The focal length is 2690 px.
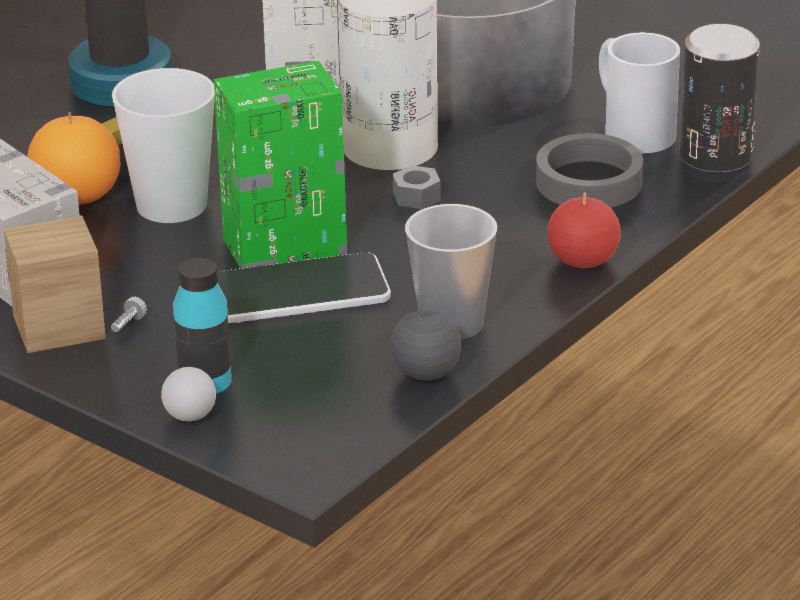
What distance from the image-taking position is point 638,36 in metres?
2.471

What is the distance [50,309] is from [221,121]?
221 millimetres

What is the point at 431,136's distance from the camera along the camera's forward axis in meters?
2.455

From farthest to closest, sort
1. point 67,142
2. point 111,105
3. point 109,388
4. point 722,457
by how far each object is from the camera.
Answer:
1. point 722,457
2. point 111,105
3. point 67,142
4. point 109,388

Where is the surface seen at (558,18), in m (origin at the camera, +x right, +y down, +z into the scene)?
(0.147, -0.261, 2.495)

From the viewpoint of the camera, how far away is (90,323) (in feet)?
7.245

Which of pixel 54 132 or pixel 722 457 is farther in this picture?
pixel 722 457

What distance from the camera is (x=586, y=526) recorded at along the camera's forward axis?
11.130ft

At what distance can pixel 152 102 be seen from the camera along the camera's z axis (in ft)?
7.828

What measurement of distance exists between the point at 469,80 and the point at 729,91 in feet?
0.823

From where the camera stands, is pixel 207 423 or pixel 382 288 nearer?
pixel 207 423

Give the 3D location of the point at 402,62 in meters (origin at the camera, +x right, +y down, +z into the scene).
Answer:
(0.002, -0.211, 2.391)

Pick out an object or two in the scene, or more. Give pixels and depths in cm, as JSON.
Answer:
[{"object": "cup", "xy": [452, 262], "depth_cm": 215.7}, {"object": "bottle", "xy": [202, 322], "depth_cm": 211.1}]

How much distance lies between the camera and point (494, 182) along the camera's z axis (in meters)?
2.426

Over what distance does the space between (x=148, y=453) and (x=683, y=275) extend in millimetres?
1892

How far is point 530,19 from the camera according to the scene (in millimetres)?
2467

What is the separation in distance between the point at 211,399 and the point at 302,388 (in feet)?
0.285

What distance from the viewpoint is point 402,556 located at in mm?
3347
